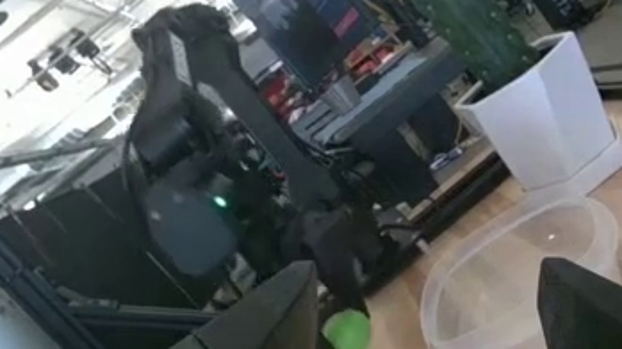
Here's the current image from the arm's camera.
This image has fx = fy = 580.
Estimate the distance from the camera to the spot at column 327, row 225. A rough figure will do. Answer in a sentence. Measured from the camera, the spot at column 327, row 225 is 50 centimeters away.
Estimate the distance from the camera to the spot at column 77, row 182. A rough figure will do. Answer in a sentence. Measured from the camera, the spot at column 77, row 182 is 516 centimeters away.
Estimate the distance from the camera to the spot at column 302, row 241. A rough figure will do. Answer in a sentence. Measured from the camera, the spot at column 302, row 241 is 50 centimeters away.
